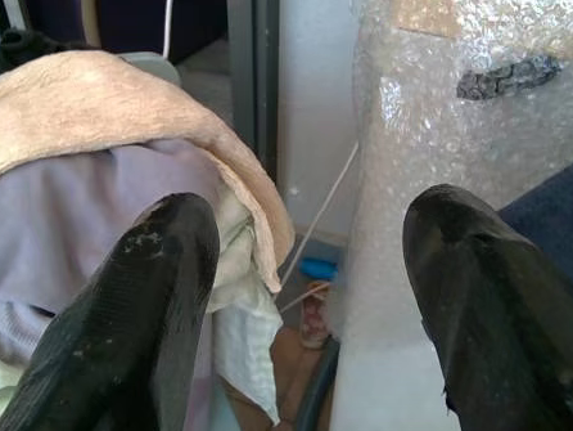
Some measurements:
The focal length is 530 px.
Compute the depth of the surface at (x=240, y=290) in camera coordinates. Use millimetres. Close to 348 millimetres.
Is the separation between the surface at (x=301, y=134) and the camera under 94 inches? Yes.
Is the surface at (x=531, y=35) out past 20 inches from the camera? No.
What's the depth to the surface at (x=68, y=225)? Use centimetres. Roughly 26.7 centimetres from the viewpoint.
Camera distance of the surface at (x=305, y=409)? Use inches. Roughly 37.1 inches from the viewpoint.
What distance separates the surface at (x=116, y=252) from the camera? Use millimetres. I'd say 74 millimetres.
